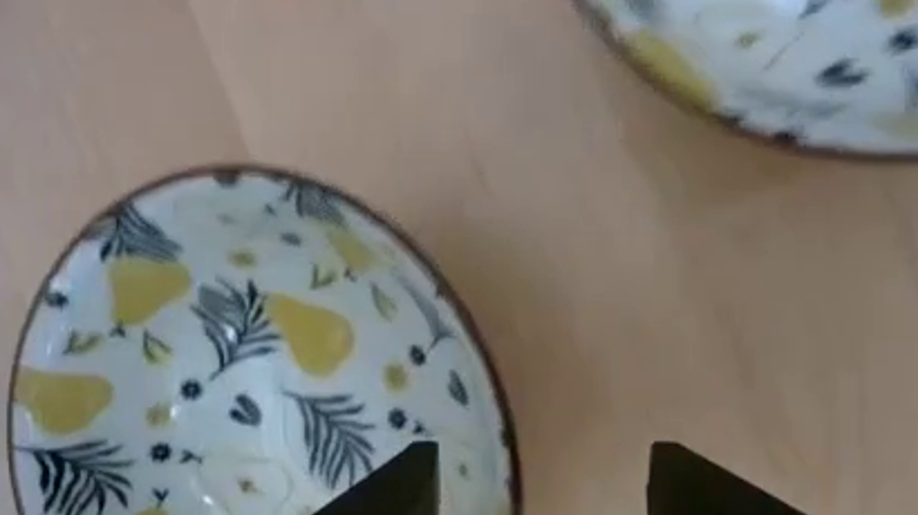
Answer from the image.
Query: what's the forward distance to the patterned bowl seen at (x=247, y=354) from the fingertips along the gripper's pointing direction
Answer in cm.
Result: 8 centimetres.
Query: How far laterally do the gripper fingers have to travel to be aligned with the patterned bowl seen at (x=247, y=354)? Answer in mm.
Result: 73 millimetres to the left.
